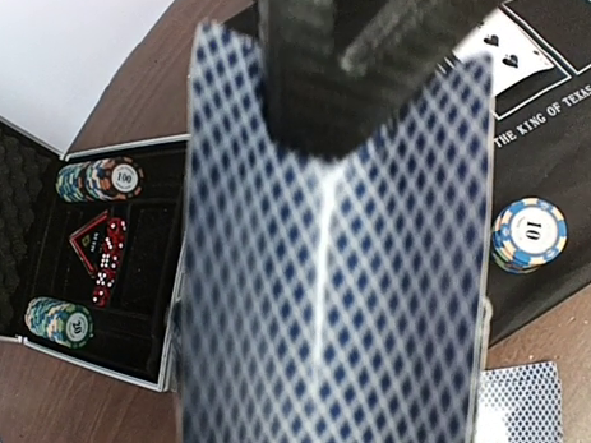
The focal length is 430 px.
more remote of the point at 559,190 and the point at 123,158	The point at 123,158
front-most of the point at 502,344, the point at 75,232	The point at 502,344
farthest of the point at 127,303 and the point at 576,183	The point at 127,303
